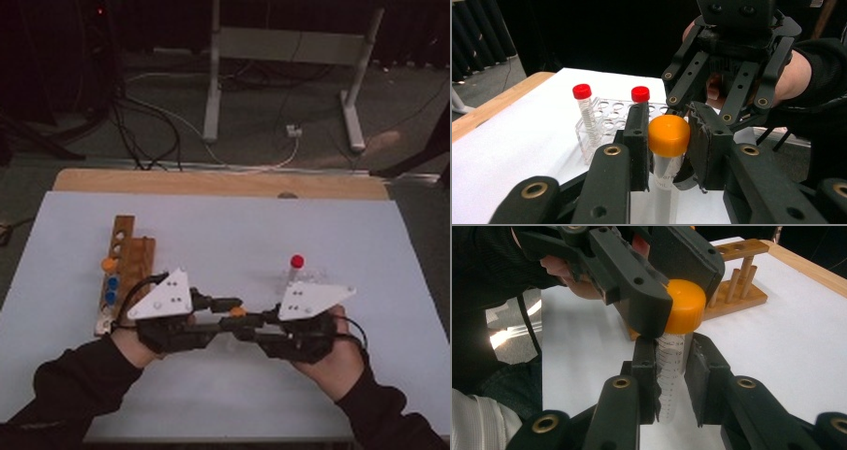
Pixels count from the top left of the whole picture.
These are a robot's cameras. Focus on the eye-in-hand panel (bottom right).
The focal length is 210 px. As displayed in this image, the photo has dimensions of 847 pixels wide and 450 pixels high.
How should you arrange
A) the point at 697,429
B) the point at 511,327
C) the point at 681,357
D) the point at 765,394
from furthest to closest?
1. the point at 511,327
2. the point at 697,429
3. the point at 681,357
4. the point at 765,394

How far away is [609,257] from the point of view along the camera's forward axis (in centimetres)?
7.0

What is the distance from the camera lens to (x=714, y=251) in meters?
0.077

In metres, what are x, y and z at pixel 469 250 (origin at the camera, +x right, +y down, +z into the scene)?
(-0.159, -0.078, 0.187)

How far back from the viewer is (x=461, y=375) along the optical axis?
31.8 centimetres

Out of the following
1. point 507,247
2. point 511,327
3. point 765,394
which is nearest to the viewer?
point 765,394

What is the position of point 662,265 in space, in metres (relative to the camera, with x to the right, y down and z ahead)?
(0.006, -0.032, 0.094)

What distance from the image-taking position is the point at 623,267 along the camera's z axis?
2.68 inches

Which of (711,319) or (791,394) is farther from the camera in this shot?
(711,319)

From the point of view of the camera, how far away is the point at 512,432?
25.8cm

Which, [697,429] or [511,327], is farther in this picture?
[511,327]

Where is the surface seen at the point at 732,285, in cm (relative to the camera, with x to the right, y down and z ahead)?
(12.5, -7.8, 31.3)

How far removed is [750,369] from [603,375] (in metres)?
0.186

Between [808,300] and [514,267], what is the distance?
431 millimetres

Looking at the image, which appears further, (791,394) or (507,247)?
(791,394)

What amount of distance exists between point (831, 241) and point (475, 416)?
1.627 m

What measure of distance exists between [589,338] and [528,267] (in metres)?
0.146

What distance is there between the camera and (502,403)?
0.953 ft

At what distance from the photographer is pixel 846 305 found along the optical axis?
347 mm

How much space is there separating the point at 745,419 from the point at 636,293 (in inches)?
1.87

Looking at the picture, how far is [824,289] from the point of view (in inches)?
14.94

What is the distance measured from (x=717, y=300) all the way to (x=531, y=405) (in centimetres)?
32.1

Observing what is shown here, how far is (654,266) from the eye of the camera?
0.099 m
